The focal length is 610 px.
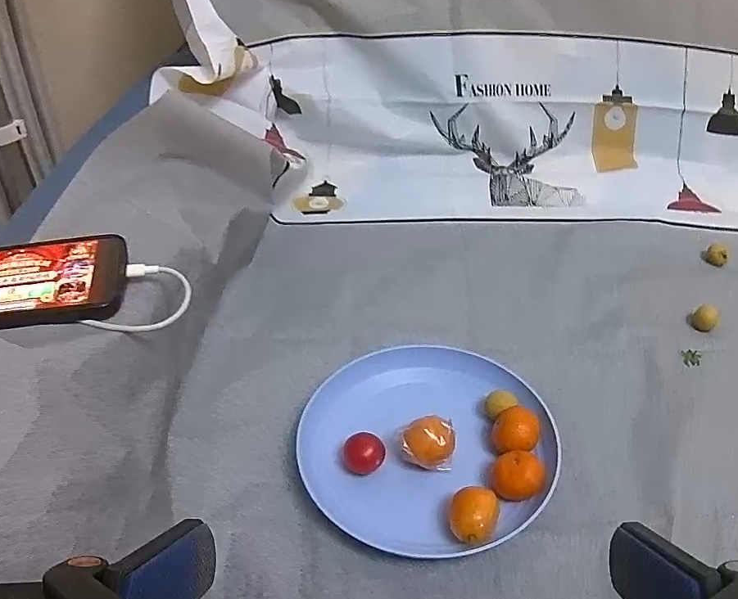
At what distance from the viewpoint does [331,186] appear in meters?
0.77

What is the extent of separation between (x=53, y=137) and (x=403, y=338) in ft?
2.85

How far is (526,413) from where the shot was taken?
446 mm

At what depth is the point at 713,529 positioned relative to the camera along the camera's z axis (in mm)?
383

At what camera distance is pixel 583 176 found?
0.75 meters

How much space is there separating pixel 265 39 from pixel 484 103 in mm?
286

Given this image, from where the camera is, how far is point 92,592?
80 mm

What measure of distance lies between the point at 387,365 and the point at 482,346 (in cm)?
9.6

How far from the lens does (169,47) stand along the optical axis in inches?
36.95

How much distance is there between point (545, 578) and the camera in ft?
1.22

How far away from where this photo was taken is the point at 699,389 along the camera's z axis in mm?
491

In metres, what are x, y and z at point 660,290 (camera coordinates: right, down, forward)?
(0.309, -0.017, 0.598)

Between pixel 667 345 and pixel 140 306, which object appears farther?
pixel 667 345

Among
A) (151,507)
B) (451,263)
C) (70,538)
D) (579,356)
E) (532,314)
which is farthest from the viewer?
(451,263)

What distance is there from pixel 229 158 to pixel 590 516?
0.44 m

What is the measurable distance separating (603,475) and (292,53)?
59.5 cm

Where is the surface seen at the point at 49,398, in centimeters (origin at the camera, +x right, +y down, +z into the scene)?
(-18.2, 5.1, 30.9)

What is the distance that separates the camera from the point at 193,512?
40.7cm

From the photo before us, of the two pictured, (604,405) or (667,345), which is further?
(667,345)

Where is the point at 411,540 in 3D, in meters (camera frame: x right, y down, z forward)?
(0.028, 0.167, 0.399)

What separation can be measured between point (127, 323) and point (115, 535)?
135 millimetres

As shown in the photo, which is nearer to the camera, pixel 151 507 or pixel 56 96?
pixel 151 507

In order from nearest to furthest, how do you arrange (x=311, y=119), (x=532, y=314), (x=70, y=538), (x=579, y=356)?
1. (x=70, y=538)
2. (x=579, y=356)
3. (x=532, y=314)
4. (x=311, y=119)
